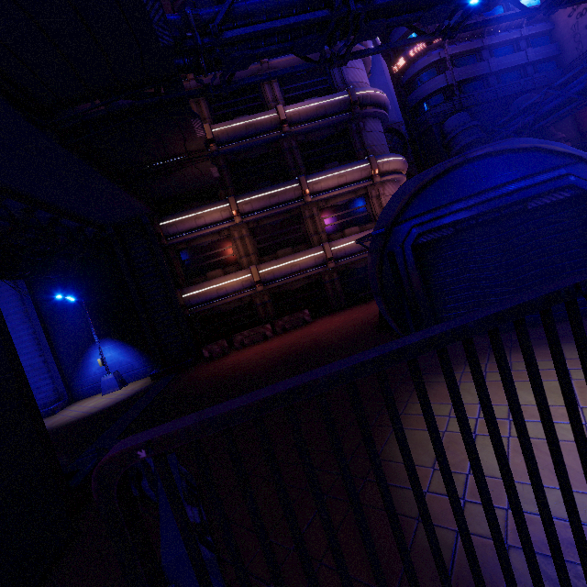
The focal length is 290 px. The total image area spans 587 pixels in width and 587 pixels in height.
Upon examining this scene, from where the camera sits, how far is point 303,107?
19.2 meters

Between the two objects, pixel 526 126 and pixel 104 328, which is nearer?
pixel 104 328

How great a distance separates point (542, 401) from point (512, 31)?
50882 millimetres

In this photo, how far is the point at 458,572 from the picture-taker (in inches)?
113

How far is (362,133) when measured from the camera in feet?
67.6

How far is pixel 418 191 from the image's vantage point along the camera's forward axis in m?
8.82

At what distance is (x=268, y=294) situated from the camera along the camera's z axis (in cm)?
2002

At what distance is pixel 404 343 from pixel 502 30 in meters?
50.8

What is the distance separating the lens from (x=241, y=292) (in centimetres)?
1945

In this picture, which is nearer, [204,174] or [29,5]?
[29,5]

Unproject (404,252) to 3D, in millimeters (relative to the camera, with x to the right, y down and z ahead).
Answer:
(3302, -1209, 8695)

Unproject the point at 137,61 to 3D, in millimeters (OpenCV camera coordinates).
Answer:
(-4275, -6331, 8023)

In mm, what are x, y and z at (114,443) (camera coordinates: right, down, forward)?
(-4069, 3403, 6660)

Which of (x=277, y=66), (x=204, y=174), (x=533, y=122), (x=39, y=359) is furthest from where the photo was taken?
(x=533, y=122)

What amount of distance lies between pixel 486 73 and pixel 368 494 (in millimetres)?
45716

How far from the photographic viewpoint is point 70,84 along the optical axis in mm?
8039

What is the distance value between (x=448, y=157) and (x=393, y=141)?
5388mm

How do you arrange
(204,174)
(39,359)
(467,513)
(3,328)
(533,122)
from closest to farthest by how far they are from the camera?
(467,513) < (3,328) < (204,174) < (39,359) < (533,122)

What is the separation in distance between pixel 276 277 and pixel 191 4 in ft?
56.3

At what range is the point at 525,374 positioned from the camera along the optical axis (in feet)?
18.9

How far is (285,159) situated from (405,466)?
70.0ft

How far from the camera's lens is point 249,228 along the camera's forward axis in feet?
66.1
